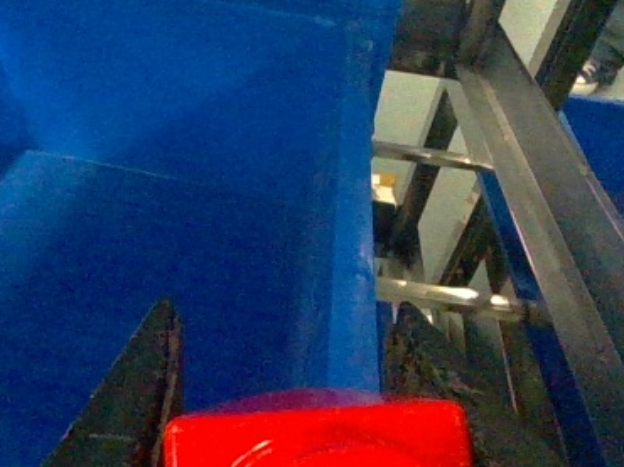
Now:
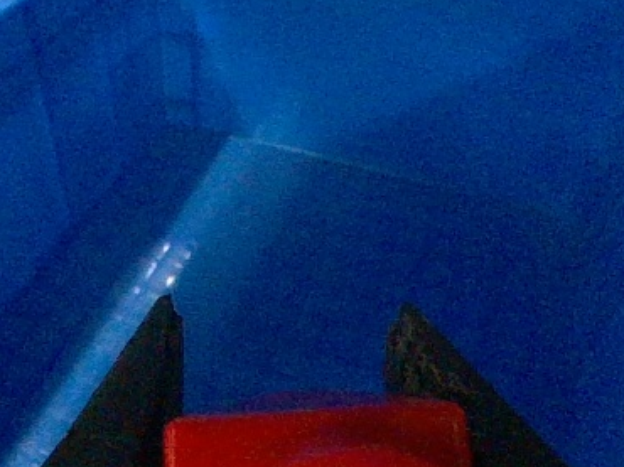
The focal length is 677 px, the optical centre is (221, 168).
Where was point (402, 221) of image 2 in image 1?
[166, 211]
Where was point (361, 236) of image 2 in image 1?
[132, 223]
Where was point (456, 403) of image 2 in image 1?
on the gripper
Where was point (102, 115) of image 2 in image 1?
out of view
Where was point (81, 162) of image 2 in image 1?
out of view
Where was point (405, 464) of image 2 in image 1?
on the gripper
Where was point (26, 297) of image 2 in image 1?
out of view
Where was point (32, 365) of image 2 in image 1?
out of view
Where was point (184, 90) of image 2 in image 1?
out of view
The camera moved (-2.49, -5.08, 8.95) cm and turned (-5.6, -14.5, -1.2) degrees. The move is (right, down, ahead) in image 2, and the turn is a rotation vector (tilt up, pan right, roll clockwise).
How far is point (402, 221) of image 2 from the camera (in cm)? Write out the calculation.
In image 1: (166, 211)
Lens distortion: small
Without the rotation = (166, 211) rotated by (5.6, 14.5, 1.2) degrees = (338, 145)
Parallax in y = 145 − 221 = -76 px
Pixels from centre = 145 − 168 = -23 px
Depth = (focal length × move down − pixels from centre × move ahead) ÷ parallax = (677 × (-5.08) − (-23) × 8.95) ÷ (-76) = (-3439.16 − (-205.85)) ÷ (-76) = -3233.31 ÷ (-76) = 42.5 cm
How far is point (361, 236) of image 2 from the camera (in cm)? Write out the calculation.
In image 1: (132, 223)
Lens distortion: small
Without the rotation = (132, 223) rotated by (5.6, 14.5, 1.2) degrees = (304, 156)
Parallax in y = 156 − 236 = -80 px
Pixels from centre = 156 − 168 = -12 px
Depth = (focal length × move down − pixels from centre × move ahead) ÷ parallax = (677 × (-5.08) − (-12) × 8.95) ÷ (-80) = (-3439.16 − (-107.4)) ÷ (-80) = -3331.76 ÷ (-80) = 41.6 cm
